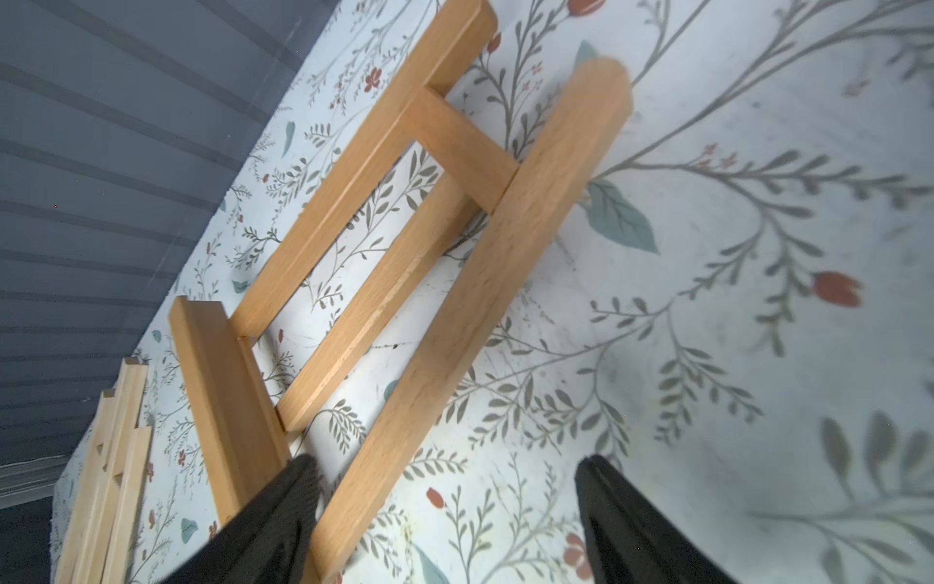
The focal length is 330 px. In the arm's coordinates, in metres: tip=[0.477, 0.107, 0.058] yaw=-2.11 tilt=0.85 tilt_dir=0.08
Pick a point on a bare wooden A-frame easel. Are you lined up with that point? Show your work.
Bare wooden A-frame easel: pixel (527, 195)
Spot straight below the gripper: (514, 442)
Gap right in the picture ≈ 0.021 m
Gap up in the picture ≈ 0.079 m
Picture right, in the arm's axes = (cos(yaw), sin(yaw)) = (cos(-2.11), sin(-2.11)) = (-0.513, -0.858)
Picture up, in the arm's axes = (-sin(yaw), cos(yaw)) = (0.858, -0.513)
Move = gap right * picture right + gap up * picture up = 0.021 * (-0.513, -0.858) + 0.079 * (0.858, -0.513) = (0.057, -0.059) m
New position = tip + move = (0.477, 0.107) + (0.057, -0.059) = (0.534, 0.048) m
Length of the move = sqrt(0.057^2 + (-0.059)^2) = 0.082 m
Lined up (within 0.02 m)? 0.082 >= 0.02, so no
